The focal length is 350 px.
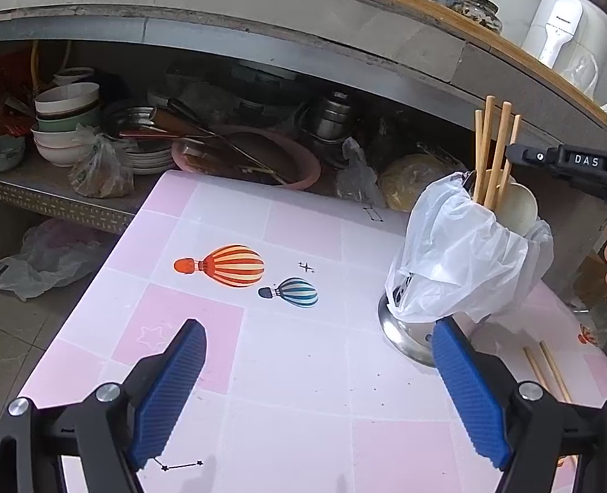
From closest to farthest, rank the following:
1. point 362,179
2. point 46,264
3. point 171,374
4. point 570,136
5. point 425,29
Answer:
point 171,374, point 425,29, point 570,136, point 362,179, point 46,264

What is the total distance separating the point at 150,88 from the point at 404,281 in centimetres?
77.5

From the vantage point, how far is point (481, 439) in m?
0.072

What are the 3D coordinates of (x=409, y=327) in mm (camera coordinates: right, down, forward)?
(106, 83, 329)

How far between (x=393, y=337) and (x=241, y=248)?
0.191 metres

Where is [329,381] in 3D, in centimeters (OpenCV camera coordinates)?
(2.2, 11.7, 28.3)

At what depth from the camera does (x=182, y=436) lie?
207mm

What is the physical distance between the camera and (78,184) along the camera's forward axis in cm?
53.8

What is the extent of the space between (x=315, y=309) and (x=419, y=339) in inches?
4.36

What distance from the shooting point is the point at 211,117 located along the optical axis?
0.688m

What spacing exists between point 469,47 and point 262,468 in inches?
17.57

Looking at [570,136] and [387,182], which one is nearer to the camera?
[570,136]

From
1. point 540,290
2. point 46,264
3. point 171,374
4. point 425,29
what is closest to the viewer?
point 171,374

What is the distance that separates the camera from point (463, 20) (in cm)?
29.5

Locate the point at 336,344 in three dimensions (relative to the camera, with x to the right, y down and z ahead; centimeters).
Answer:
(3.1, 9.3, 31.7)

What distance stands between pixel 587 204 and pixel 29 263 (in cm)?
131.3

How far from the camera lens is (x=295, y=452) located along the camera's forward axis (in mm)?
222

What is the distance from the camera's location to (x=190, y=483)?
17.9 cm

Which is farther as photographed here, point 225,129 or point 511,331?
point 225,129

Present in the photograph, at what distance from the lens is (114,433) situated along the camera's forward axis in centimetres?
6.3

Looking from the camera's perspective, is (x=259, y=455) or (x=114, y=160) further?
(x=114, y=160)

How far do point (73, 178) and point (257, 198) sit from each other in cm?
39.6

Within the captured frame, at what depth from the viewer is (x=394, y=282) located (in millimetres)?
332
